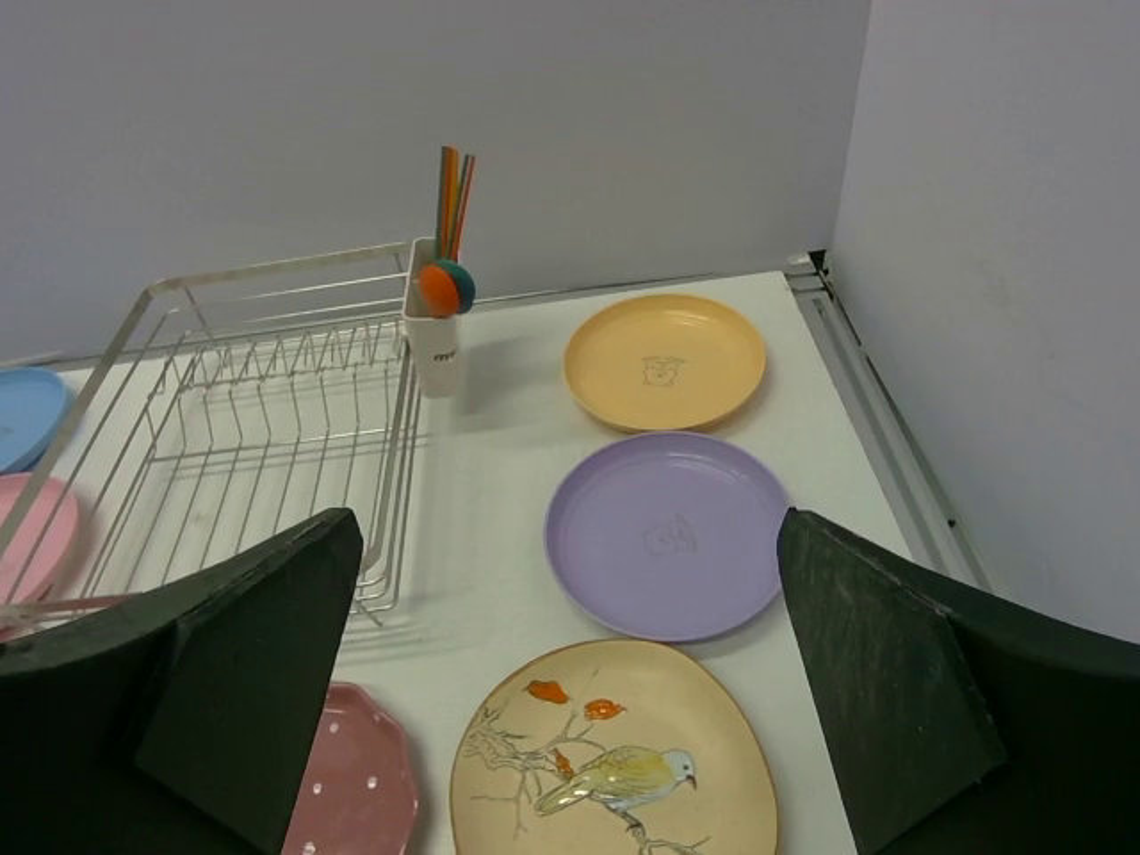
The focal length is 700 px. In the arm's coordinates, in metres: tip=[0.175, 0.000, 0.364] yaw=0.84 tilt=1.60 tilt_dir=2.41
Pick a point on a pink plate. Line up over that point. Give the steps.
Pink plate: pixel (358, 800)
Where the gripper would land: below the picture
Offset right in the picture ≈ -0.189 m
Offset up in the picture ≈ 0.041 m
Picture right, in the arm's axes = (cos(yaw), sin(yaw)) = (cos(0.84), sin(0.84)) = (0.667, 0.745)
Picture up, in the arm's axes = (-sin(yaw), cos(yaw)) = (-0.745, 0.667)
Move = offset right × picture right + offset up × picture up = -0.189 × (0.667, 0.745) + 0.041 × (-0.745, 0.667) = (-0.157, -0.113) m
Goal = tip + move = (0.175, 0.000) + (-0.157, -0.113) = (0.018, -0.113) m
Length of the move = √((-0.157)² + (-0.113)²) = 0.193 m
Lined up before moving (within 0.02 m)? 0.193 ≥ 0.02, so no
